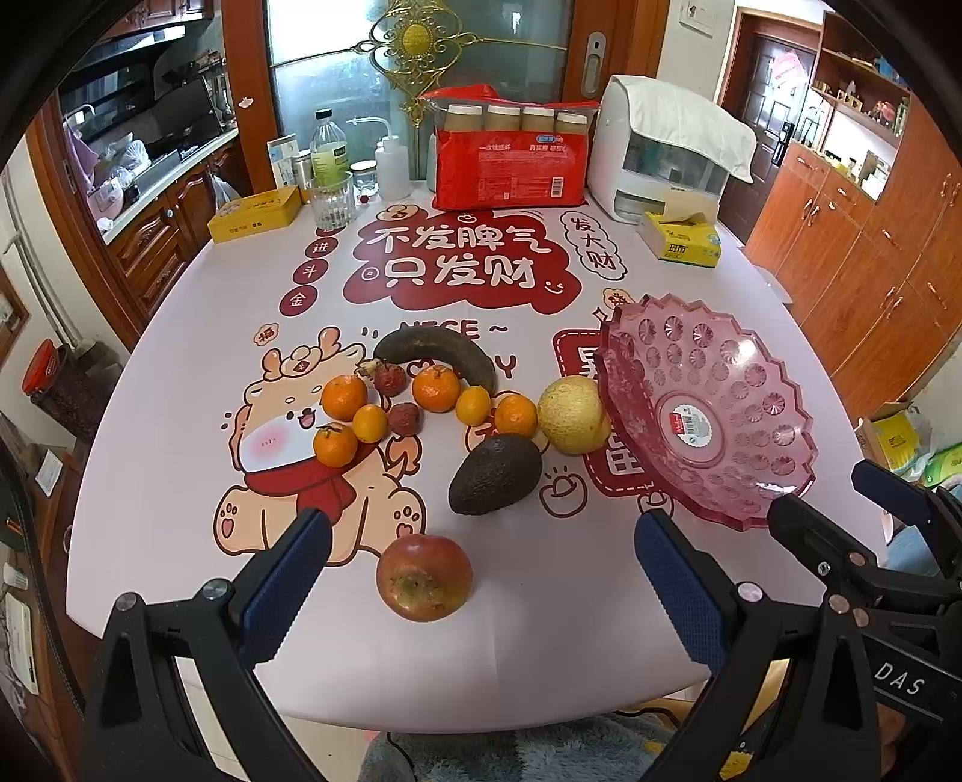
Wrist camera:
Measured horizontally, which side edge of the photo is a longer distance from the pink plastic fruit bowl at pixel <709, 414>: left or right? Left
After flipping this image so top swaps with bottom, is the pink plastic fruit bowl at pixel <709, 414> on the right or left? Right
